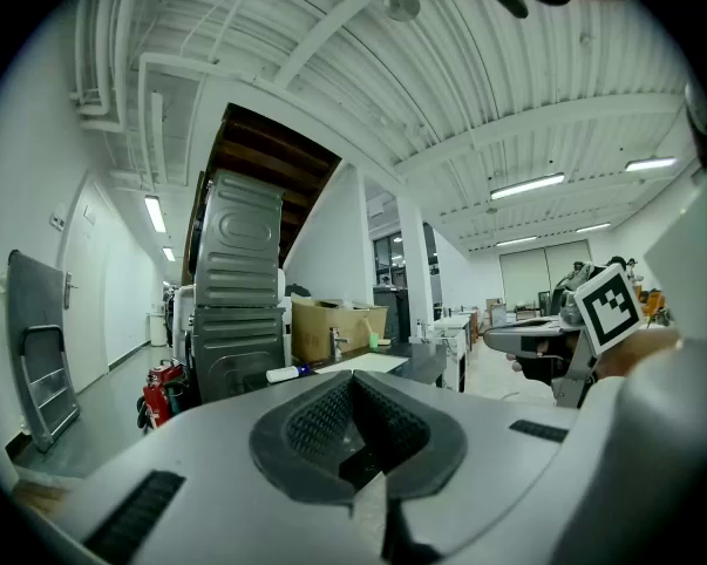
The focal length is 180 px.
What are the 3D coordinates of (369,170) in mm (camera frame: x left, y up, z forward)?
(-194, 1293, 1839)

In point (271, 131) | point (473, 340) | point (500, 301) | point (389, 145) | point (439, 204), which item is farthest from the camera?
point (500, 301)

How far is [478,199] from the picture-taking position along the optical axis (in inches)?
107.49

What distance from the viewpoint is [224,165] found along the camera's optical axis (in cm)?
135.3

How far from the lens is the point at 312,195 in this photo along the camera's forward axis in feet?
6.72

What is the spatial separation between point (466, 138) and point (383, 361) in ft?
7.54

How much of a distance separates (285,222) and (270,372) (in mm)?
1950

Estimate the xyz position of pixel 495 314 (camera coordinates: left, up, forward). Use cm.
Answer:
(-416.0, -94.7, 437.5)

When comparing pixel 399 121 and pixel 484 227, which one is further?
pixel 484 227

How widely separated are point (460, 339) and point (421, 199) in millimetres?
2276

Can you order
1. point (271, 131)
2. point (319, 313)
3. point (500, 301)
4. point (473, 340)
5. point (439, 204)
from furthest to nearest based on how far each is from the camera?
point (500, 301) → point (473, 340) → point (439, 204) → point (271, 131) → point (319, 313)

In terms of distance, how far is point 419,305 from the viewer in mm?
2083

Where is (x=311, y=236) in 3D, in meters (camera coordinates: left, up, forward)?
(0.561, 0.619, 2.277)

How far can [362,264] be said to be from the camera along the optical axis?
65.47 inches

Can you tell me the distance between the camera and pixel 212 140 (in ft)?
3.61

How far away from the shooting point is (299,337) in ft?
4.09

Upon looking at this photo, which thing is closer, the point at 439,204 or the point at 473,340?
the point at 439,204

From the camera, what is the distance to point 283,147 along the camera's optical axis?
4.721ft

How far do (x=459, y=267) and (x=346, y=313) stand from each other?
5.33 meters

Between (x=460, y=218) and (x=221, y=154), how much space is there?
3.94 meters

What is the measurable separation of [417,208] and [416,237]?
490 mm

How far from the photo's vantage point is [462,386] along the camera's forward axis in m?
1.45

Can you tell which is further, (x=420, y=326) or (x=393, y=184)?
(x=393, y=184)
